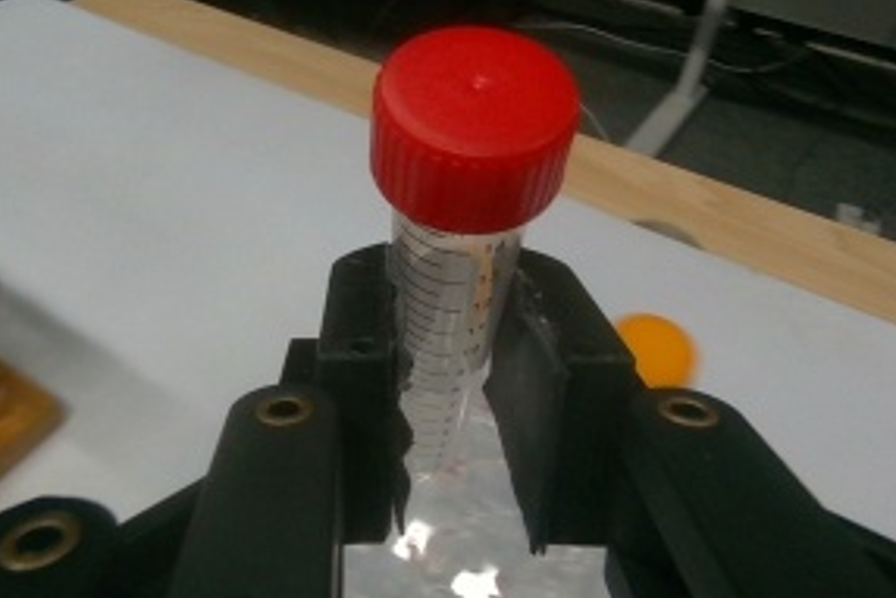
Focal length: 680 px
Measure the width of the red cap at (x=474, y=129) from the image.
Looks like 1.6 cm.
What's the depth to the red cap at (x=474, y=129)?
Maybe 5.5 cm.
